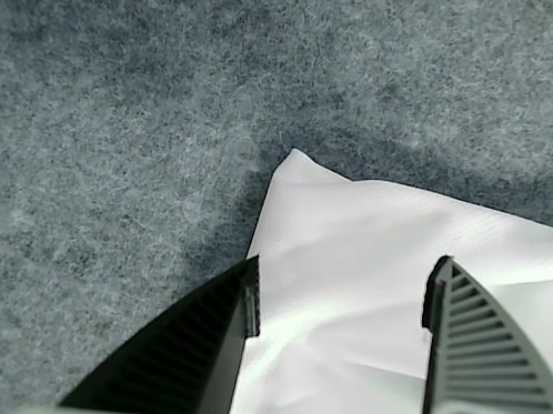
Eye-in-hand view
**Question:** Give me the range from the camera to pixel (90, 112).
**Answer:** 0.169 m

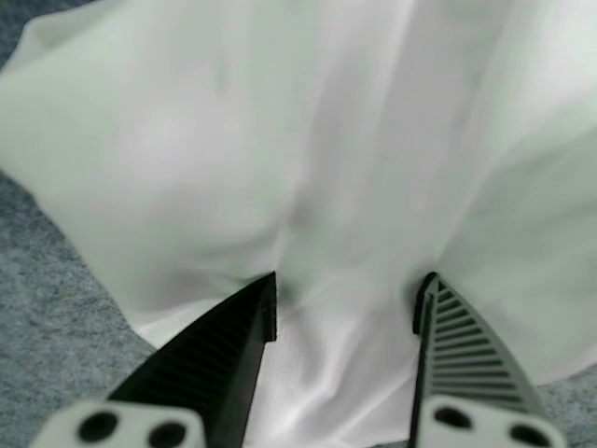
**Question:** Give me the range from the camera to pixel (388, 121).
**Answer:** 0.137 m

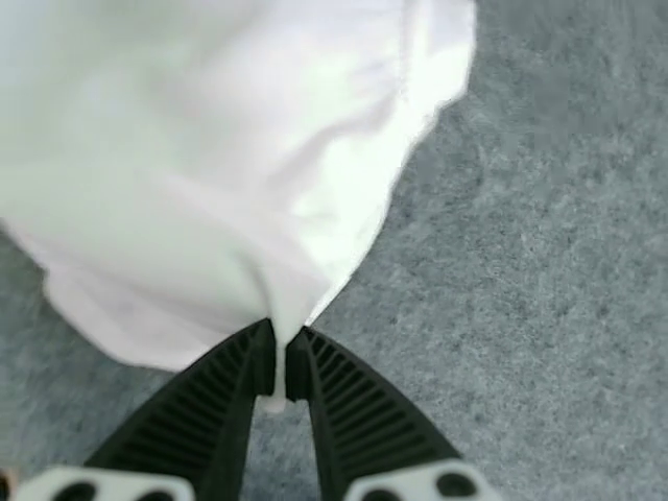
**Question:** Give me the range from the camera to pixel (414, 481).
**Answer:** 0.072 m

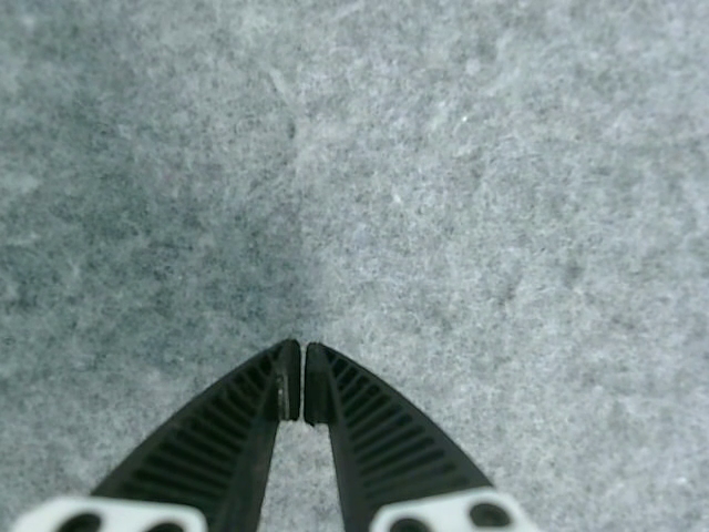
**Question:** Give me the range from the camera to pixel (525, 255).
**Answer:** 0.132 m

